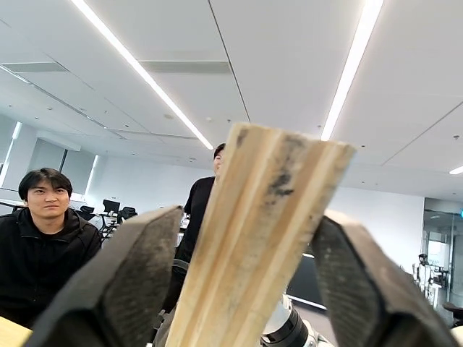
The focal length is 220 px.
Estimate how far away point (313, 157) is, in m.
0.072
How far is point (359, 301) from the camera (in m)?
0.061
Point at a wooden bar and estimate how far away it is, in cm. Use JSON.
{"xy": [277, 182], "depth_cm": 7.4}
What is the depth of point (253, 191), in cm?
7.6
